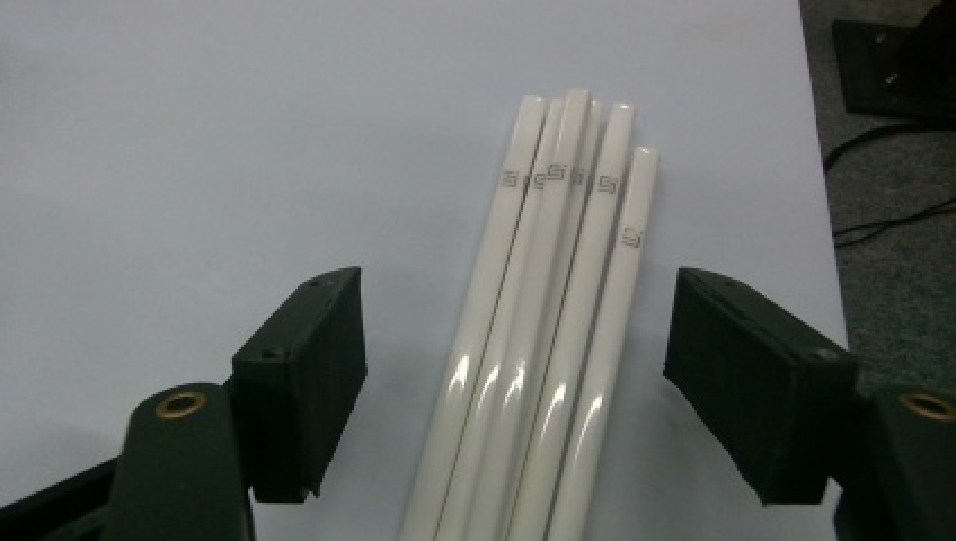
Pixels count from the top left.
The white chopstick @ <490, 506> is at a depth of 9.2 cm.
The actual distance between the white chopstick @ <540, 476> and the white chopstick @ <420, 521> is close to 2.5 cm.
